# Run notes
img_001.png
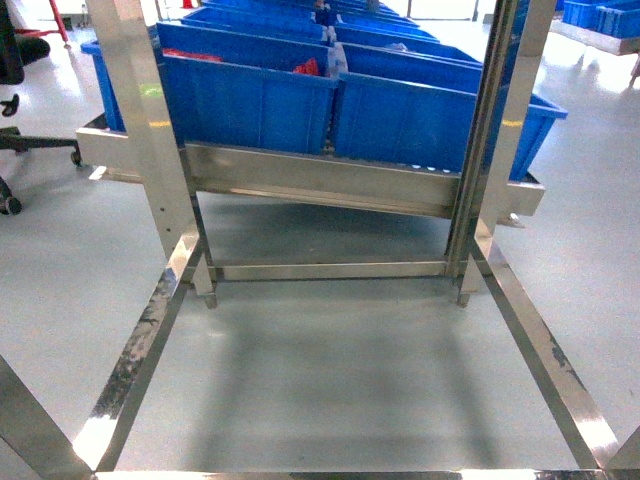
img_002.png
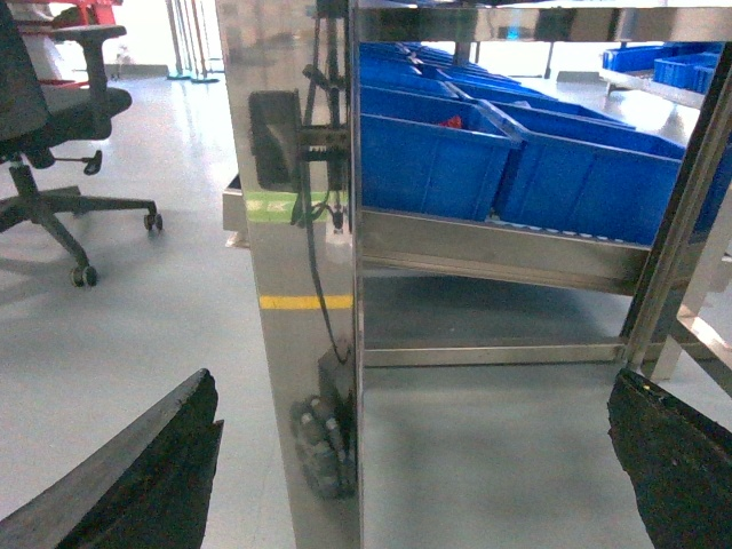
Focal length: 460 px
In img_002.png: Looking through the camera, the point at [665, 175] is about 0.847m away.
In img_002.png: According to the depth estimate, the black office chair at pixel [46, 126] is 1.115m from the camera.
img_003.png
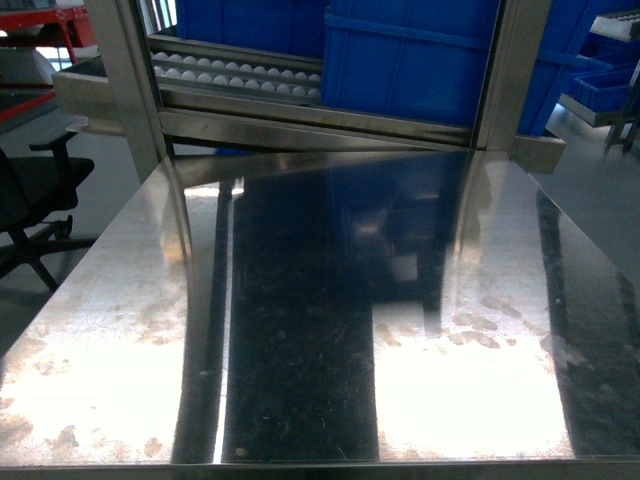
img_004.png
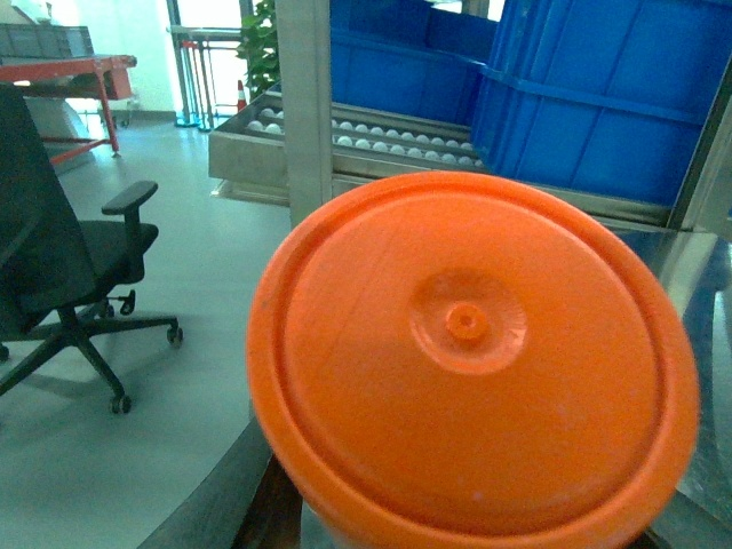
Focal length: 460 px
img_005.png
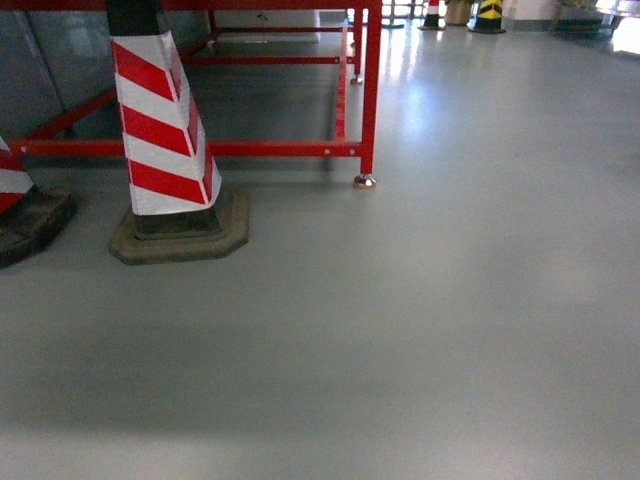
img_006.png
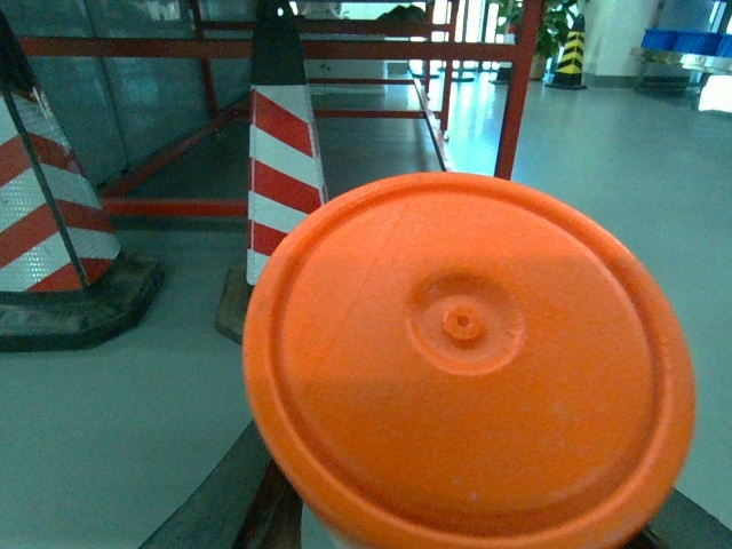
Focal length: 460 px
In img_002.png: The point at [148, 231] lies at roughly 1.562m from the camera.
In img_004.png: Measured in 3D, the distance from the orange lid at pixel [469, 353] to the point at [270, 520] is 0.041m.
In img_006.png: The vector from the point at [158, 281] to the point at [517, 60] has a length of 1.053m.
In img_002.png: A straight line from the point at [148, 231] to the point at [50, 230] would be 0.312m long.
